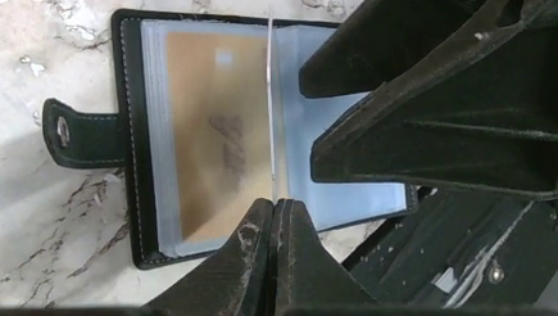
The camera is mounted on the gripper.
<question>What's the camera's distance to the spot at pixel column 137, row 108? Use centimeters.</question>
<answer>Approximately 22.1 cm.</answer>
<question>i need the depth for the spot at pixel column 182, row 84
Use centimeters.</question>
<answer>Looks like 22.8 cm.</answer>
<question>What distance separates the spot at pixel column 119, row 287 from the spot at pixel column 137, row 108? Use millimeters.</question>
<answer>approx 70 mm</answer>
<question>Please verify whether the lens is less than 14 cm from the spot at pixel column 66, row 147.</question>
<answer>No.</answer>
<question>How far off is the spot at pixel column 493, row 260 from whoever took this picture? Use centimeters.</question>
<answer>35.0 cm, roughly.</answer>
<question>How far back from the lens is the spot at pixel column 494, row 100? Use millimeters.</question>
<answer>The camera is 165 mm from the spot at pixel column 494, row 100.</answer>
